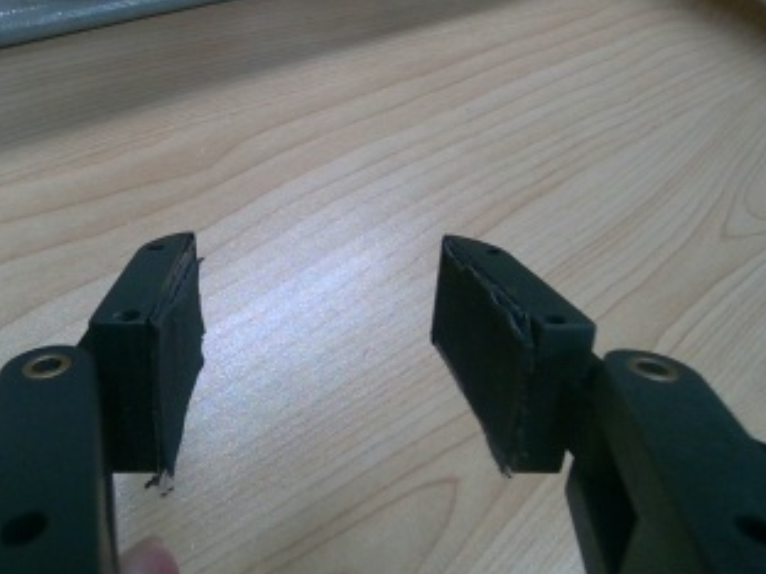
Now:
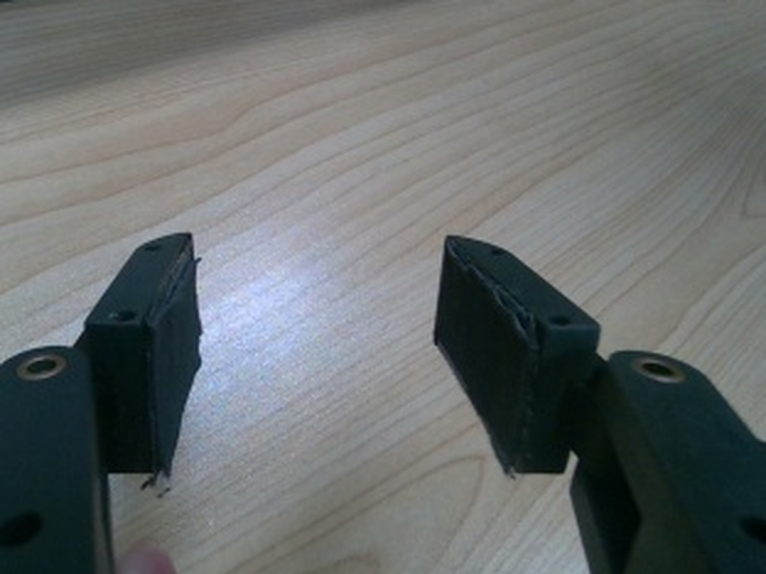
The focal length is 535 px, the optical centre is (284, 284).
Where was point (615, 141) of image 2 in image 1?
[595, 165]
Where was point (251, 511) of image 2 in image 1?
[231, 534]
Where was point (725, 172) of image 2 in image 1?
[705, 194]
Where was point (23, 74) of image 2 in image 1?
[21, 118]
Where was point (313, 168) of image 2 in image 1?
[296, 200]
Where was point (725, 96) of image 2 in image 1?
[707, 118]
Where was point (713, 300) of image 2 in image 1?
[690, 322]
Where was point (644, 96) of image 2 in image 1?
[626, 120]
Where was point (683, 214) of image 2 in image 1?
[662, 237]
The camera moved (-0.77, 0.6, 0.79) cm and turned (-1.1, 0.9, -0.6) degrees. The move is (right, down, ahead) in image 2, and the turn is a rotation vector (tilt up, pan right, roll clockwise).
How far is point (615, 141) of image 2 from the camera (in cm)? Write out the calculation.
Match in image 1: (595, 165)
Lens distortion: small
With the camera's turn undone = (595, 165) rotated by (1.1, -0.9, 0.6) degrees = (586, 159)
Parallax in x = 586 − 615 = -29 px
Pixels from centre = 586 − 284 = 302 px
Depth = (focal length × move right − pixels from centre × move ahead) / parallax = (535 × (-0.77) − 302 × 0.79) / (-29) = (-411.95 − 238.58) / (-29) = -650.53 / (-29) = 22.4 cm
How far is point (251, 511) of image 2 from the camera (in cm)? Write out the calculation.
Match in image 1: (231, 534)
Lens distortion: small
With the camera's turn undone = (231, 534) rotated by (1.1, -0.9, 0.6) degrees = (220, 521)
Parallax in x = 220 − 251 = -31 px
Pixels from centre = 220 − 284 = -64 px
Depth = (focal length × move right − pixels from centre × move ahead) / parallax = (535 × (-0.77) − (-64) × 0.79) / (-31) = (-411.95 − (-50.56)) / (-31) = -361.39 / (-31) = 11.7 cm
